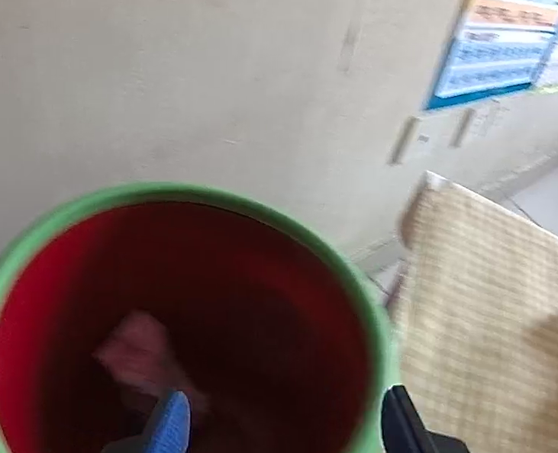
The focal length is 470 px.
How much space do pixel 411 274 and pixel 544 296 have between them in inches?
5.12

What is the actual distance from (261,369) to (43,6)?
33.4 cm

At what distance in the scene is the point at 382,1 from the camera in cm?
44.8

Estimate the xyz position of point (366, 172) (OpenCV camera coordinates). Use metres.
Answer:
(0.126, -0.080, 0.673)

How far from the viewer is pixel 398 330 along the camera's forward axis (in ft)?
0.997

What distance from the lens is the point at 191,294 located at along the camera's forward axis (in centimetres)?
37.2

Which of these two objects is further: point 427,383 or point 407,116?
point 407,116

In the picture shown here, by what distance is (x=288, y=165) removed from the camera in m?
0.548

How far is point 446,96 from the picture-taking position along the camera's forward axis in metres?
0.666

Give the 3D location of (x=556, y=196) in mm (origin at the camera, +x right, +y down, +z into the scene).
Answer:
(895, -120, 1331)

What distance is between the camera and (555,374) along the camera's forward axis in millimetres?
300

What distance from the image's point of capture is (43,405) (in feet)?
0.972

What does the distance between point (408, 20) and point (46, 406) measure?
52.9 cm

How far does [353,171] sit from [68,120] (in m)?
0.415

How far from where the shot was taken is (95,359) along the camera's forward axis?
364mm

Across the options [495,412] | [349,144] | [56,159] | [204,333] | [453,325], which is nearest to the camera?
[495,412]

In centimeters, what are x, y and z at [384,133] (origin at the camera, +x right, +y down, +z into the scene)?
(14.4, -13.1, 62.9)

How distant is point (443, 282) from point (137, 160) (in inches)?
10.98

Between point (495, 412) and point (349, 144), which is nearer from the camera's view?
point (495, 412)

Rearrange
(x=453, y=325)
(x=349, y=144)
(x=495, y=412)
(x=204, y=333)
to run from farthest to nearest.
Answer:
(x=349, y=144) > (x=204, y=333) > (x=453, y=325) > (x=495, y=412)

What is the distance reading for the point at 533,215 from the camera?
1.225 meters

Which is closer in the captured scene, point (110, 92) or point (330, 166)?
point (110, 92)

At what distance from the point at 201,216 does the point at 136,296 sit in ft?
0.305
